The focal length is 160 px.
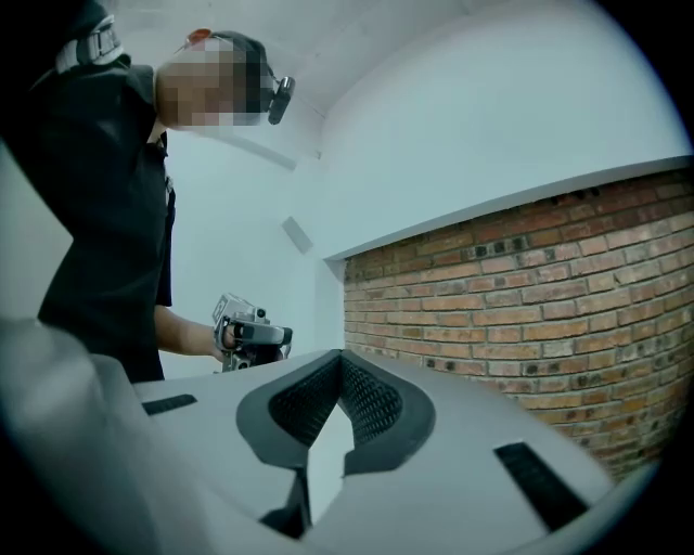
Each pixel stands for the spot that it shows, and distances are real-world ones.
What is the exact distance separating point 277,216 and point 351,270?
0.589m

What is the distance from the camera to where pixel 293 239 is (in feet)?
3.263

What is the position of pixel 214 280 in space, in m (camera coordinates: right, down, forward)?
(-0.653, 0.038, 0.685)

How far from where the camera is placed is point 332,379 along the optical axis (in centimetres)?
9.7

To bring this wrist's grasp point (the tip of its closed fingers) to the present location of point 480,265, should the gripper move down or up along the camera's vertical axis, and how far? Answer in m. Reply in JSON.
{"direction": "up", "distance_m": 0.081}

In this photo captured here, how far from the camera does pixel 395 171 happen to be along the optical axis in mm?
641

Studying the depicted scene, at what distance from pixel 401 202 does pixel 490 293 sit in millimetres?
472

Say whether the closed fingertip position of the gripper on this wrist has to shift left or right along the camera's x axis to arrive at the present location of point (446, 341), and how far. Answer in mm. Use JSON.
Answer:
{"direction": "right", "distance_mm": 389}

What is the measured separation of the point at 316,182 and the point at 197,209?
2.497 ft

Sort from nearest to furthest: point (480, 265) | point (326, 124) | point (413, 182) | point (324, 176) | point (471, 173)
point (471, 173), point (480, 265), point (413, 182), point (324, 176), point (326, 124)

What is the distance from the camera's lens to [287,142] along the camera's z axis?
102.0 centimetres

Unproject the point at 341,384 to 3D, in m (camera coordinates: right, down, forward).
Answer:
(-0.003, 0.077, 0.100)

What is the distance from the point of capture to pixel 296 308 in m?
0.915

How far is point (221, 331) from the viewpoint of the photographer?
232mm

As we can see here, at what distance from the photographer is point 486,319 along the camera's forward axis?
0.444m

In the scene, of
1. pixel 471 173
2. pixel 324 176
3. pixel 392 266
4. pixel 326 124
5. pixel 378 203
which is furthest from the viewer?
pixel 326 124

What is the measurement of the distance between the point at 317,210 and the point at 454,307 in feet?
3.012

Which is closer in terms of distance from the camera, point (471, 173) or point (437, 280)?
point (471, 173)

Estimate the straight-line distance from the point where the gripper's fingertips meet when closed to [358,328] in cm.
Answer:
80.7

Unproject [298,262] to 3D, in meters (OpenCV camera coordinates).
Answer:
(-0.297, -0.063, 1.017)

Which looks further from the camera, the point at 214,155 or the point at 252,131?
the point at 252,131

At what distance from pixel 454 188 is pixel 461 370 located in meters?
0.641

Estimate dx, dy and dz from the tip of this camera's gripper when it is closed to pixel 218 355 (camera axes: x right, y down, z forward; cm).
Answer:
(-23.2, 10.2, 13.6)

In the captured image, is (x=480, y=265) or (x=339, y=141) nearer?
(x=480, y=265)

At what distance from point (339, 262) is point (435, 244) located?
1.872 feet

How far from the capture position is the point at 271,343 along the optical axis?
0.213 m

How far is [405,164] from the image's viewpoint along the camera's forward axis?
23.85 inches
